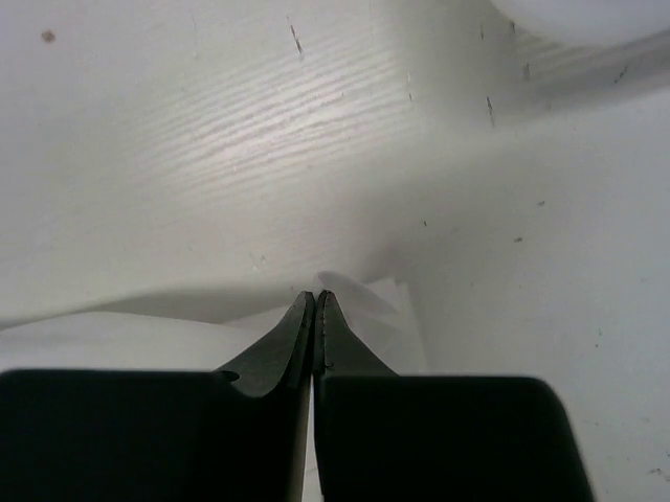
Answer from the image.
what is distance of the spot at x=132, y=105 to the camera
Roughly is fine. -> 0.21 m.
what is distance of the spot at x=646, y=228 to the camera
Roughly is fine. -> 0.22 m.
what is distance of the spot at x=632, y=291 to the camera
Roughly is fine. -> 0.22 m.
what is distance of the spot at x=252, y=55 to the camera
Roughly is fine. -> 0.20 m.
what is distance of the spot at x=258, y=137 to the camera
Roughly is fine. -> 0.21 m.
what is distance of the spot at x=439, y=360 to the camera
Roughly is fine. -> 0.24 m.
